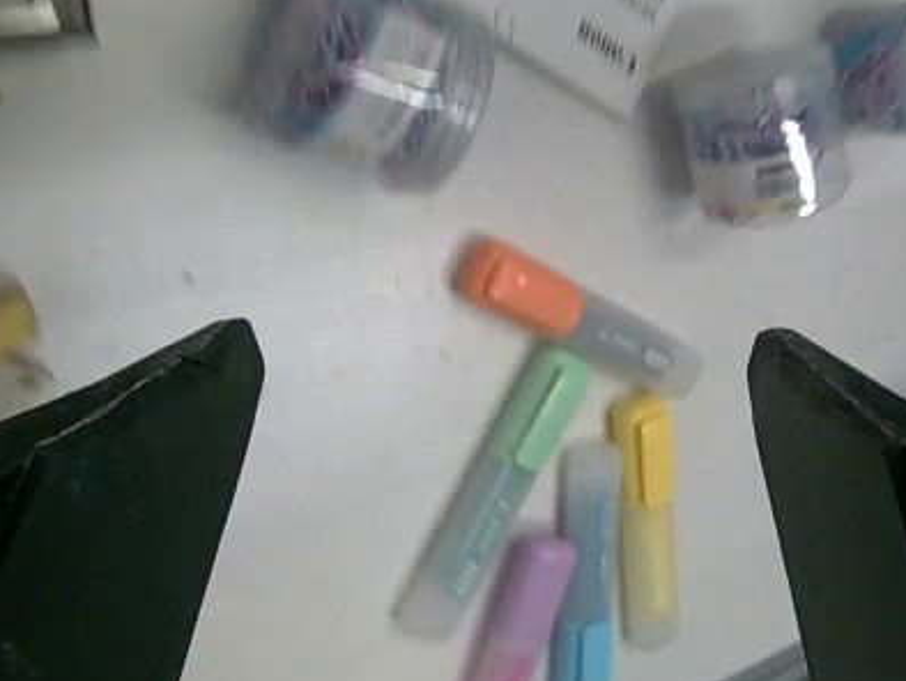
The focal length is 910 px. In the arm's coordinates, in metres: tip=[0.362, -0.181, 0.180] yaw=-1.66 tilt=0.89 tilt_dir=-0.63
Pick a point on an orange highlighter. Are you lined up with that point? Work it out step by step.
Orange highlighter: at (500, 279)
Going straight down, the gripper lands at: (248, 230)
Gap right in the picture ≈ 0.080 m
Gap up in the picture ≈ -0.021 m
Picture right, in the arm's axes = (cos(yaw), sin(yaw)) = (cos(-1.66), sin(-1.66)) = (-0.089, -0.996)
Picture up, in the arm's axes = (-sin(yaw), cos(yaw)) = (0.996, -0.089)
Move = gap right · picture right + gap up · picture up = 0.080 · (-0.089, -0.996) + (-0.021) · (0.996, -0.089) = (-0.028, -0.078) m
Target = tip + move = (0.362, -0.181) + (-0.028, -0.078) = (0.334, -0.259) m
Length of the move = √((-0.028)² + (-0.078)²) = 0.083 m
Lined up (within 0.02 m)? 0.083 ≥ 0.02, so no
